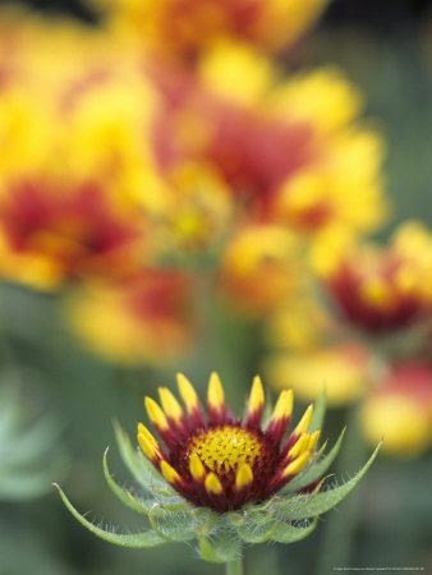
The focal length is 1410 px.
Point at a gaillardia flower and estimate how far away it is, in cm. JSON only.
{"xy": [225, 473], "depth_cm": 21.7}
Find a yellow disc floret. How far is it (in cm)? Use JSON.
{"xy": [225, 449], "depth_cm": 22.1}
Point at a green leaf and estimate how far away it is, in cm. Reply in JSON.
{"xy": [111, 536], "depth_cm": 20.2}
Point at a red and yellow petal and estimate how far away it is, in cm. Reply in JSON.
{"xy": [280, 417], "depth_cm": 21.8}
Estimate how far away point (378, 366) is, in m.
0.305
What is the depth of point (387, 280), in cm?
29.5
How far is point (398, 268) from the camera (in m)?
0.297
